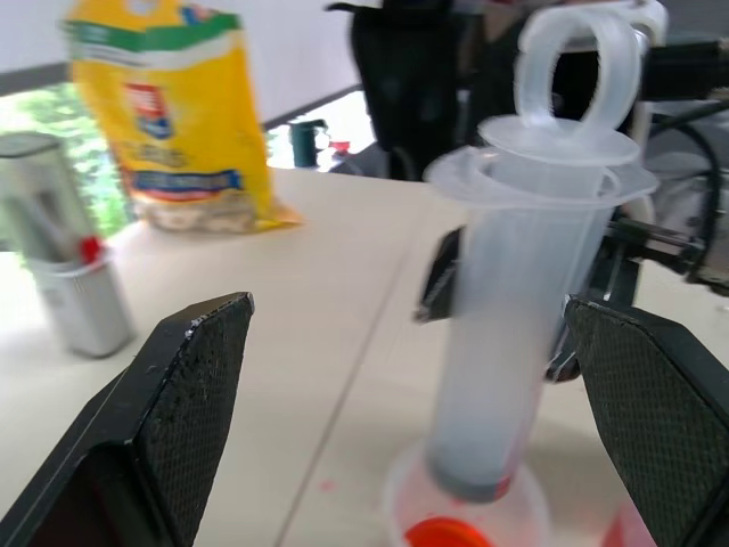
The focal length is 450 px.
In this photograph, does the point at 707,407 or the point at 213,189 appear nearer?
the point at 707,407

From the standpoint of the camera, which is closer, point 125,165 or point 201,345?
point 201,345

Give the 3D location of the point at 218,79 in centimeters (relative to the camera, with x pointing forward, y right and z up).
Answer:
(46.7, -15.2, 20.9)

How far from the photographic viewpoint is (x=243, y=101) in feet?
1.622

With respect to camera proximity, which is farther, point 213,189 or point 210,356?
point 213,189

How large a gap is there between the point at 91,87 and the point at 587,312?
0.564m

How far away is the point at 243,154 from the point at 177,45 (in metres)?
0.126

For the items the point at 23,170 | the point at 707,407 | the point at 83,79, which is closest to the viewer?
the point at 707,407

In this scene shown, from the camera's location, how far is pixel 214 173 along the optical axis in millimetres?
505

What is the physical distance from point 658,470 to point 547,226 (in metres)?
0.076

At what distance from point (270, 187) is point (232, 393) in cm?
50.6

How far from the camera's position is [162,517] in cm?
6.1

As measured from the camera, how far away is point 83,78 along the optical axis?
1.593 feet

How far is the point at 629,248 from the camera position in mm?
163

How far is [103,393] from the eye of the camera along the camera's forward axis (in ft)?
0.212

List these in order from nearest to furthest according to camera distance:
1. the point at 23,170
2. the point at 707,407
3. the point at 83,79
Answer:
the point at 707,407 < the point at 23,170 < the point at 83,79

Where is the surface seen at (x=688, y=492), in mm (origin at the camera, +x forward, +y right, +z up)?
(63, 46, -31)

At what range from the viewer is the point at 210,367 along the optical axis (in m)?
0.076

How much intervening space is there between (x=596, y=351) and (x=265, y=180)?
51.1 centimetres

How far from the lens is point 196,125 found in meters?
0.475

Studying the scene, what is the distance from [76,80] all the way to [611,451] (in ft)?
1.994

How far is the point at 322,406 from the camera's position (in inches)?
13.68

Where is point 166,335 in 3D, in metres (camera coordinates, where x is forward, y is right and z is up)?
(0.072, -0.031, -0.009)
